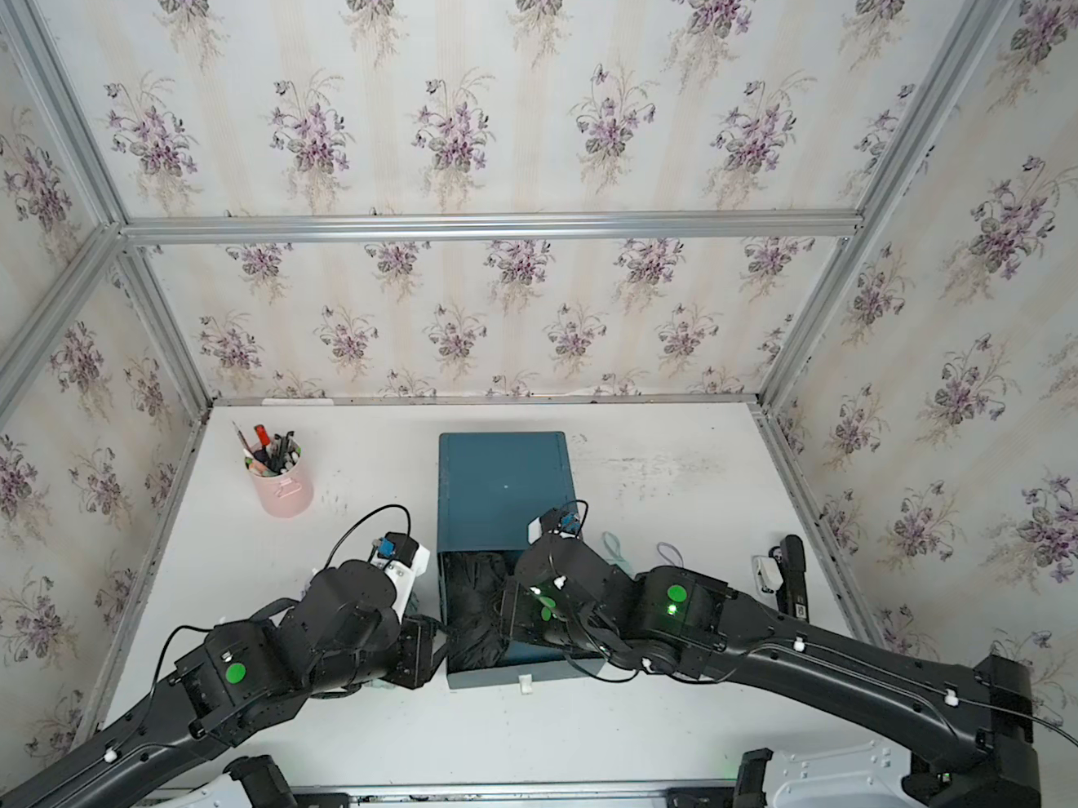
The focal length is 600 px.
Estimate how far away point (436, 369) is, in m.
1.215
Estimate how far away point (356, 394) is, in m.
1.257
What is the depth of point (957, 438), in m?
0.846
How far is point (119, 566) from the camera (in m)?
0.990
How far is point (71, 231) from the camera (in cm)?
86.8
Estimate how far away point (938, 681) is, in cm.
42.5
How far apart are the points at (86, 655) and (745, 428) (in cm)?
122.7
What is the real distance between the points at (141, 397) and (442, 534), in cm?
66.1
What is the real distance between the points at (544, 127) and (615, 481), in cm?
60.0
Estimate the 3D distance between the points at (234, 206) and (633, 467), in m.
0.825
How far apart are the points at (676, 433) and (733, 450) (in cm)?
10.9
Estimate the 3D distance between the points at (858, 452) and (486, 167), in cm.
79.1
